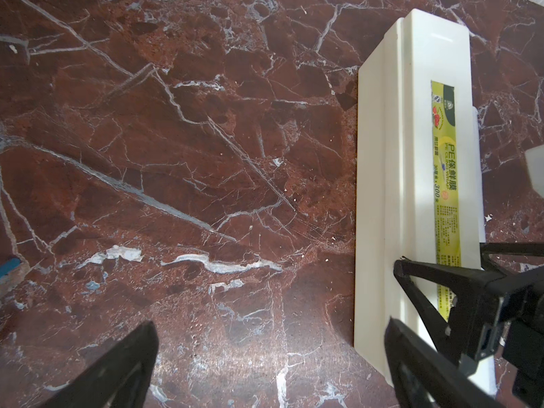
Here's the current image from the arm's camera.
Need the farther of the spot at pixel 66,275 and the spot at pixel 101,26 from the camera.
The spot at pixel 101,26 sits farther back.
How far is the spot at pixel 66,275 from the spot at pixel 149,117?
Around 16.3 cm.
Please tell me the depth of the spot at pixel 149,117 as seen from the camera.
It's roughly 24.2 cm from the lens.
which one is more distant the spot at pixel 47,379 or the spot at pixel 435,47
My answer is the spot at pixel 435,47.
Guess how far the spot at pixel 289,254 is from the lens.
Depth: 26.3 cm.
